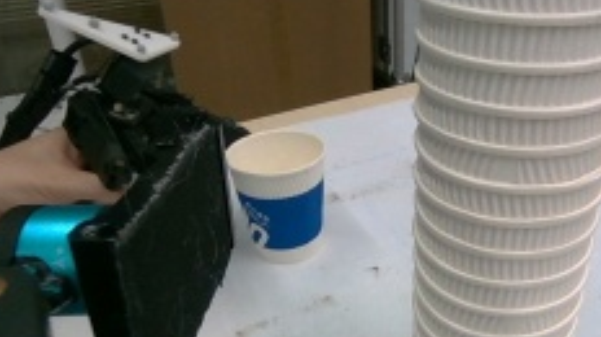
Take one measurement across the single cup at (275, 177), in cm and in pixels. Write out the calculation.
Actual span ≈ 10.6 cm
Edge pixels: (275, 130), (275, 260)
Apparent span = 260 - 130 = 130 px
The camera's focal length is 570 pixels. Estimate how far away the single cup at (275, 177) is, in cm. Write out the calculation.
Depth = focal length × actual span / apparent span = 570 × 10.6 / 130 = 46.5 cm
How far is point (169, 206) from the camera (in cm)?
8.4
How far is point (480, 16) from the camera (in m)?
0.171
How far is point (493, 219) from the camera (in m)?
0.205
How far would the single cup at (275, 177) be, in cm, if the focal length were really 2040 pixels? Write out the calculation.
Depth = focal length × actual span / apparent span = 2040 × 10.6 / 130 = 166.3 cm
